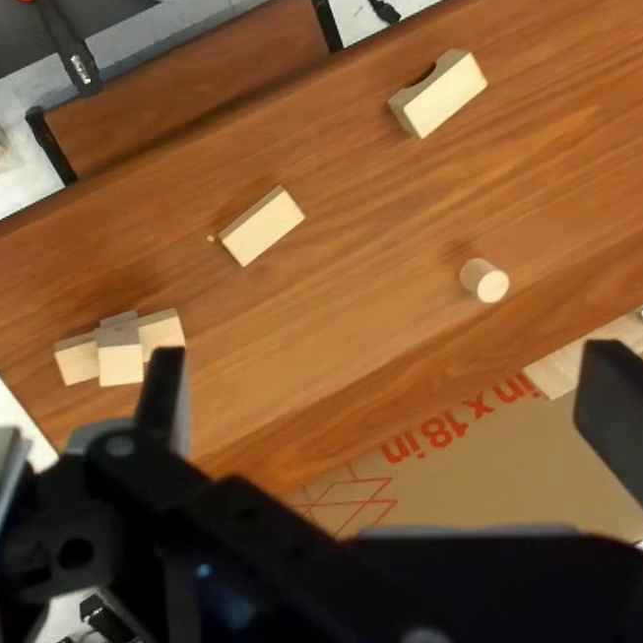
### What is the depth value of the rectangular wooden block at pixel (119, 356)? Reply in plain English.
It's about 18.6 inches away.

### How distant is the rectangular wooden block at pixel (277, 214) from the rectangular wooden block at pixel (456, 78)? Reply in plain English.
Roughly 6.2 inches.

